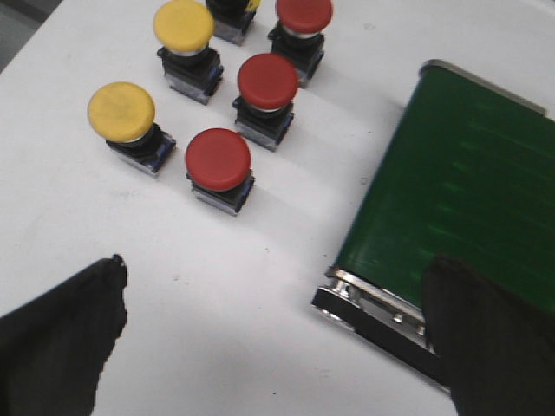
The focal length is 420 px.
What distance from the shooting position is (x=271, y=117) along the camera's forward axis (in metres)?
0.286

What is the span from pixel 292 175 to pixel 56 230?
171 millimetres

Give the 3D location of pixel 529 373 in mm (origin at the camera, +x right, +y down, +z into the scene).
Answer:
(40, 30, 69)

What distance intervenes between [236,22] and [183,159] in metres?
0.112

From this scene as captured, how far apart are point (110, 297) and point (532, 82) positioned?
38.2 centimetres

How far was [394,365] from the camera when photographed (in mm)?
290

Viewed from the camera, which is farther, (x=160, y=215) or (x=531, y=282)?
(x=160, y=215)

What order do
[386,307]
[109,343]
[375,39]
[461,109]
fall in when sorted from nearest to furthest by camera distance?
[109,343], [386,307], [461,109], [375,39]

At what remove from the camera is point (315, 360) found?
287 millimetres

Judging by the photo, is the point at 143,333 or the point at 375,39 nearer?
the point at 143,333

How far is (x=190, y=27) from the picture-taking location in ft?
0.877

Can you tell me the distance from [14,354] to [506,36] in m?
0.421

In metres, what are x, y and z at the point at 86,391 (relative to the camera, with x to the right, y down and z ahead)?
(-0.038, 0.040, 0.085)

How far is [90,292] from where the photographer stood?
0.280ft

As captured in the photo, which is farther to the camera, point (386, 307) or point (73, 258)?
point (73, 258)

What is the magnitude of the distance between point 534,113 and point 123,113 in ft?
0.834

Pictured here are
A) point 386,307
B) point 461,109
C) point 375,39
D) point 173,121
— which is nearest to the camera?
point 386,307

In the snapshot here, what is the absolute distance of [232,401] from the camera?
0.905 ft

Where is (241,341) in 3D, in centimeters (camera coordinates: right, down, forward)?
(-2.5, 10.3, 28.6)

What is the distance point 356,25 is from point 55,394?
0.356m

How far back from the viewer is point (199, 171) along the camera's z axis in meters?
0.241

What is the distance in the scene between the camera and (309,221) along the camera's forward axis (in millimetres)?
313

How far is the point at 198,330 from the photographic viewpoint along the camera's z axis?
11.28 inches
